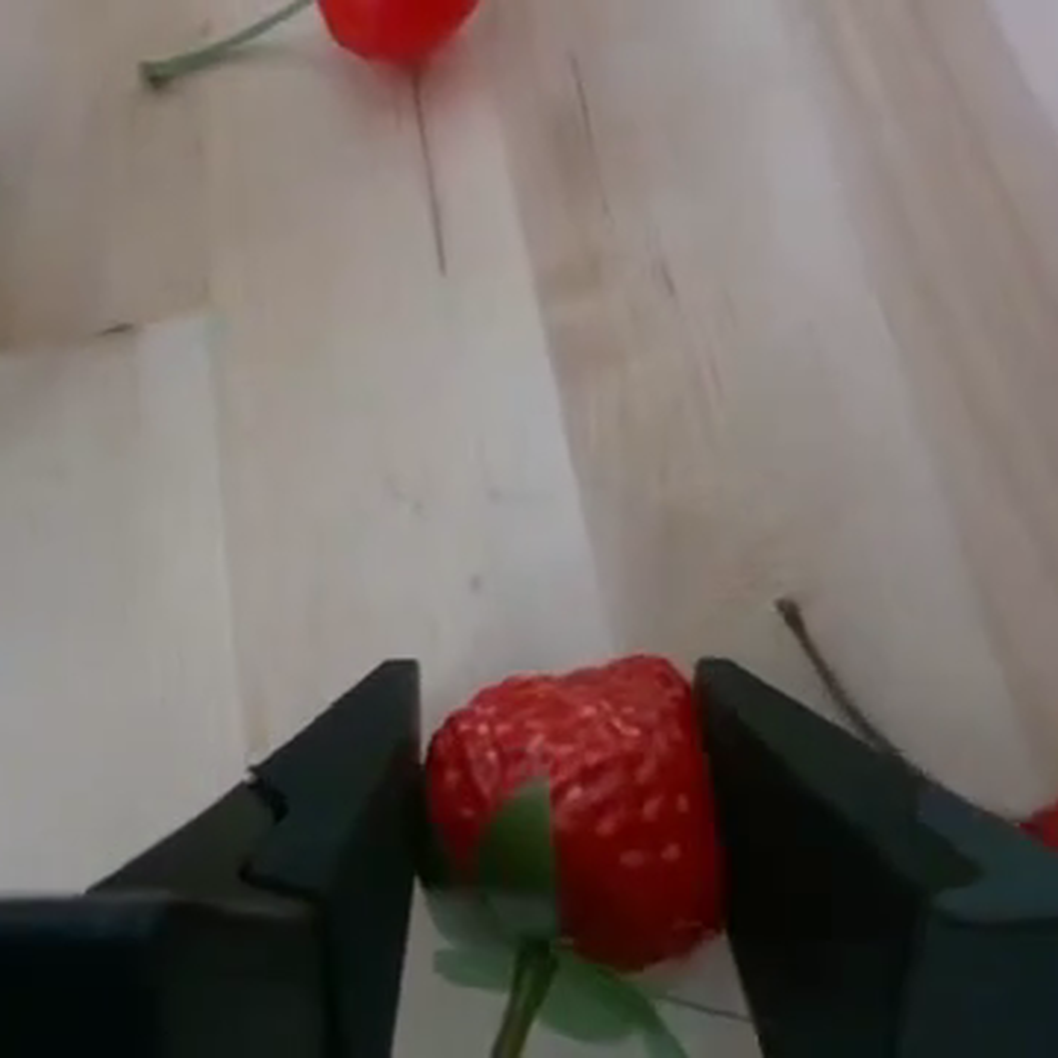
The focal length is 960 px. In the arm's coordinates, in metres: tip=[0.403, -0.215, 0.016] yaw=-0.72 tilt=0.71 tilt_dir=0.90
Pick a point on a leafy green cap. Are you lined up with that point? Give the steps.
Leafy green cap: at (515, 880)
Where the gripper would land if lowered vertically: (551, 703)
Gap right in the picture ≈ -0.004 m
Gap up in the picture ≈ -0.020 m
Picture right, in the arm's axes = (cos(yaw), sin(yaw)) = (cos(-0.72), sin(-0.72)) = (0.752, -0.659)
Picture up, in the arm's axes = (-sin(yaw), cos(yaw)) = (0.659, 0.752)
Move = gap right × picture right + gap up × picture up = -0.004 × (0.752, -0.659) + (-0.020) × (0.659, 0.752) = (-0.016, -0.012) m
Goal = tip + move = (0.403, -0.215) + (-0.016, -0.012) = (0.387, -0.227) m
Distance to move = √((-0.016)² + (-0.012)²) = 0.02000 m
Lined up (within 0.02 m)? 0.02000 ≥ 0.02, so no
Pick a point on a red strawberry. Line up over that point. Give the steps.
Red strawberry: at (565, 809)
Where the gripper would land if lowered vertically: (551, 703)
Gap right in the picture ≈ 0.001 m
Gap up in the picture ≈ -0.013 m
Picture right, in the arm's axes = (cos(yaw), sin(yaw)) = (cos(-0.72), sin(-0.72)) = (0.752, -0.659)
Picture up, in the arm's axes = (-sin(yaw), cos(yaw)) = (0.659, 0.752)
Move = gap right × picture right + gap up × picture up = 0.001 × (0.752, -0.659) + (-0.013) × (0.659, 0.752) = (-0.008, -0.010) m
Goal = tip + move = (0.403, -0.215) + (-0.008, -0.010) = (0.395, -0.225) m
Distance to move = √((-0.008)² + (-0.010)²) = 0.013 m
Already lined up (within 0.02 m)? 0.013 < 0.02, so yes
